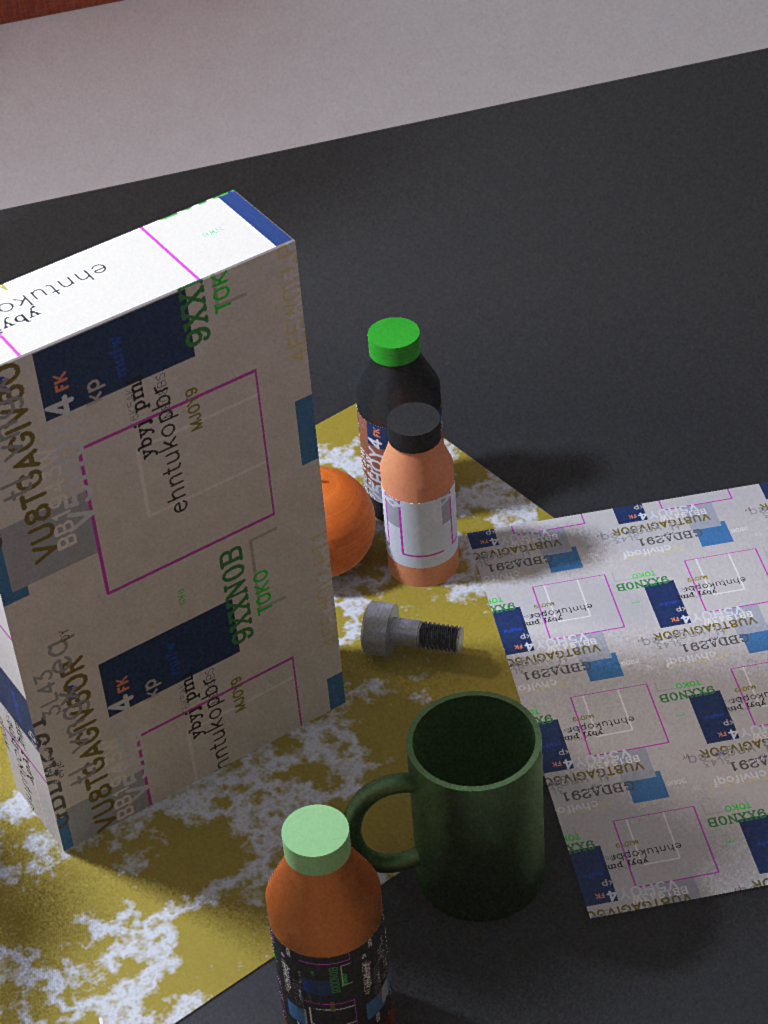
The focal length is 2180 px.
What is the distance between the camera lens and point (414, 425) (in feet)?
3.998

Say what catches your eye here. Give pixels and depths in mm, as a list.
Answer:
- box (158, 516): 1054 mm
- bottle (328, 925): 971 mm

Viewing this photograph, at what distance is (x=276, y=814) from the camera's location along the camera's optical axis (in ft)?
3.789

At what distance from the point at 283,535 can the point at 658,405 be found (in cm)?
37.1

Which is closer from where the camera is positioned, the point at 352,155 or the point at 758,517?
the point at 758,517

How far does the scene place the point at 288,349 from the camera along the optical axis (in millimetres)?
1044

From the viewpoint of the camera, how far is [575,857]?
3.674 ft

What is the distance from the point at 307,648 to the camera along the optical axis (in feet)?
3.835

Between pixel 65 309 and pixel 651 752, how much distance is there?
16.09 inches

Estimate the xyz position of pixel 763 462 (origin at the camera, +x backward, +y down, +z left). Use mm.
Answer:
(-1345, -31, -234)

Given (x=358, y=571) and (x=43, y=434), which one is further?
(x=358, y=571)

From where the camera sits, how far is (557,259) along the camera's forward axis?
4.995 ft

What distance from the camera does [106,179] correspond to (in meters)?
2.925

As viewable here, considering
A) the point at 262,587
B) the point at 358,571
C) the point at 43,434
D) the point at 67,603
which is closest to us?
the point at 43,434

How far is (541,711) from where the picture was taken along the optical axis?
119.8cm

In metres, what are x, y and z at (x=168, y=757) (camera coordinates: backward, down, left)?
(-1.152, 0.130, 0.114)

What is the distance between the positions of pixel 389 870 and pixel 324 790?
3.47 inches

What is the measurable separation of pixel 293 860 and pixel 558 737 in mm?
262
